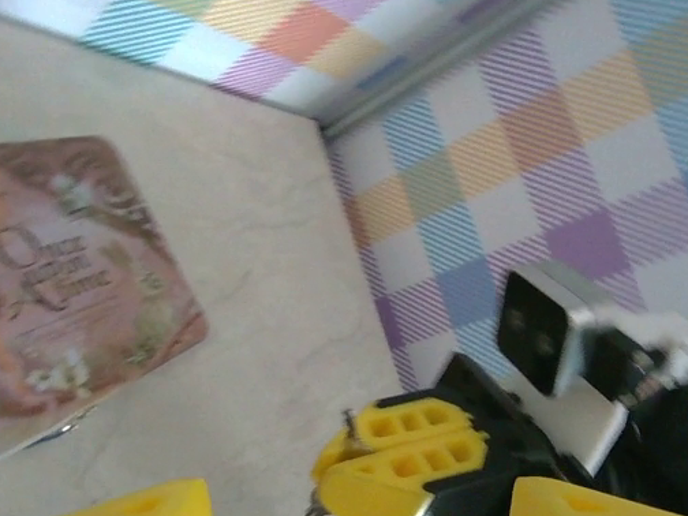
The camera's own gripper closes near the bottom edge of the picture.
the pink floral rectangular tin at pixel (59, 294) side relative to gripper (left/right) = left
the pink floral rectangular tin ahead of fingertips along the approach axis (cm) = 24.8
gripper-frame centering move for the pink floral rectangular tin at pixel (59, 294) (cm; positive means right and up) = (-19.4, -7.5)
